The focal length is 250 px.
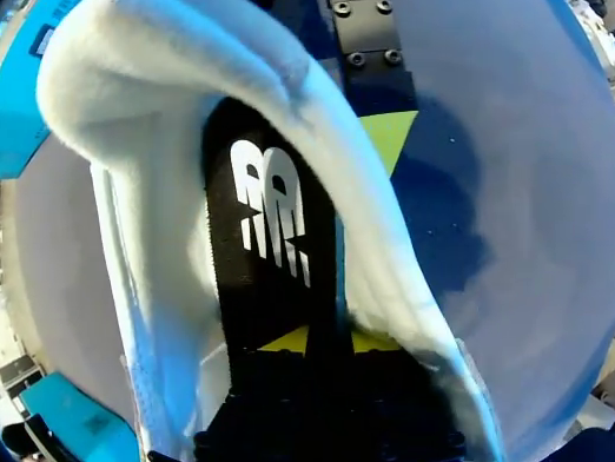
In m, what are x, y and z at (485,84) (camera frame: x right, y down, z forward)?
(0.109, -0.093, 0.105)

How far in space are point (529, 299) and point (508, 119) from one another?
0.120 metres

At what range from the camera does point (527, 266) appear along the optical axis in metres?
0.112

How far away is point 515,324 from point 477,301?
44 millimetres

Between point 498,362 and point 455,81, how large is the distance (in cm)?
19.2

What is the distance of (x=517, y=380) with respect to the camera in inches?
4.62

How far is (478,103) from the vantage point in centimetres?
10.8

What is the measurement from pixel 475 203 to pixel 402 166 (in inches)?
1.88

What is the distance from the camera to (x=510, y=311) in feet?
0.380

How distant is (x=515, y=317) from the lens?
0.116 m

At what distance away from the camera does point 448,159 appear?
0.380 ft

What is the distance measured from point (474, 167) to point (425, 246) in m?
0.054

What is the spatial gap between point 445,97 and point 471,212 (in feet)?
0.225

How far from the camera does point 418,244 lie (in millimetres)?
123

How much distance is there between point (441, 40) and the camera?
0.349 feet

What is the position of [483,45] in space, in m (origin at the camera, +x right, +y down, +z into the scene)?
(0.115, -0.128, 0.100)

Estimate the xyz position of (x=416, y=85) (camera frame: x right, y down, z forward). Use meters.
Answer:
(0.060, -0.083, 0.114)

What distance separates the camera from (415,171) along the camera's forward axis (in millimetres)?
120
